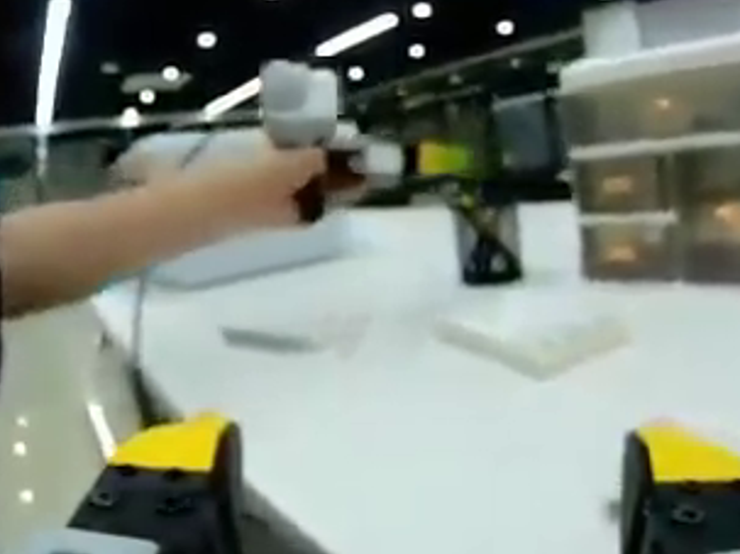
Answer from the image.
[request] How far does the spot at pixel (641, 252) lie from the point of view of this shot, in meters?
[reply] 0.448 m
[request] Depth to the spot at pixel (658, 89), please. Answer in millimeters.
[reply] 389 mm
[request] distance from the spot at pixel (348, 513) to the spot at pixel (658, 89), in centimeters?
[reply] 41.8 cm
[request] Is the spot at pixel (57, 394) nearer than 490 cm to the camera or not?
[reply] yes
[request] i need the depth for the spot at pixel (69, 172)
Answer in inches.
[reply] 213.7 in
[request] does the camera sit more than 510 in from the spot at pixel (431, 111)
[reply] no
